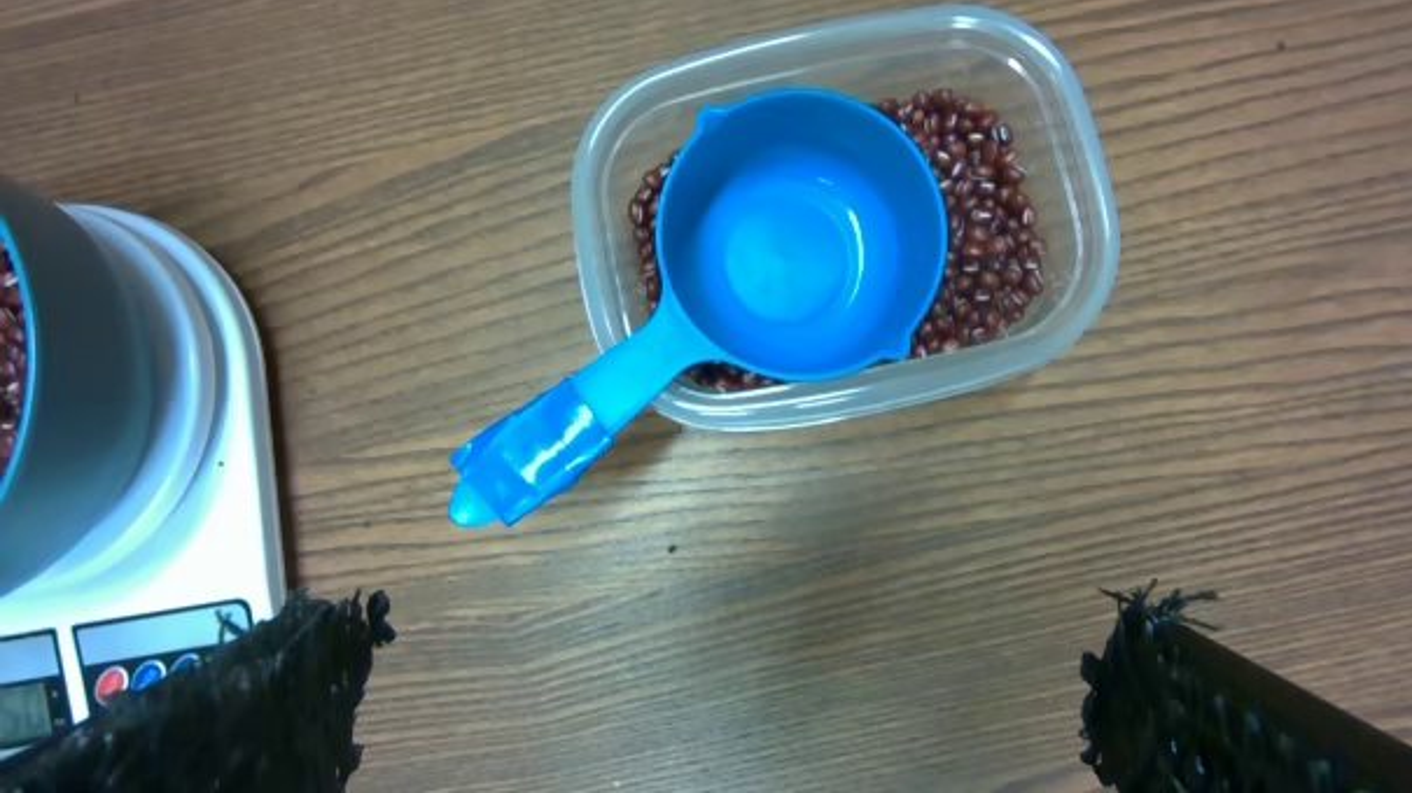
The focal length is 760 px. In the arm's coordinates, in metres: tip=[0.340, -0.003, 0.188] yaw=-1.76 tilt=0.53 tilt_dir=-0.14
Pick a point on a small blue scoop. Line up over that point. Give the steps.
Small blue scoop: at (801, 246)
Going straight down, the gripper lands at: (757, 514)
Offset right in the image ≈ 0.015 m
Offset up in the image ≈ 0.095 m
Image right, in the arm's axes = (cos(yaw), sin(yaw)) = (cos(-1.76), sin(-1.76)) = (-0.188, -0.982)
Image up, in the arm's axes = (-sin(yaw), cos(yaw)) = (0.982, -0.188)
Move = offset right × image right + offset up × image up = 0.015 × (-0.188, -0.982) + 0.095 × (0.982, -0.188) = (0.090, -0.033) m
Target = tip + move = (0.340, -0.003) + (0.090, -0.033) = (0.430, -0.036) m
Length of the move = √(0.090² + (-0.033)²) = 0.096 m
Already lined up (within 0.02 m)? 0.096 ≥ 0.02, so no
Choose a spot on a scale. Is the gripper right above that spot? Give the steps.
Scale: at (122, 616)
Going straight down, the gripper lands at: (757, 514)
Offset right in the image ≈ -0.234 m
Offset up in the image ≈ -0.040 m
Image right, in the arm's axes = (cos(yaw), sin(yaw)) = (cos(-1.76), sin(-1.76)) = (-0.188, -0.982)
Image up, in the arm's axes = (-sin(yaw), cos(yaw)) = (0.982, -0.188)
Move = offset right × image right + offset up × image up = -0.234 × (-0.188, -0.982) + (-0.040) × (0.982, -0.188) = (0.005, 0.237) m
Target = tip + move = (0.340, -0.003) + (0.005, 0.237) = (0.345, 0.234) m
Length of the move = √(0.005² + 0.237²) = 0.237 m
Lined up (within 0.02 m)? 0.237 ≥ 0.02, so no
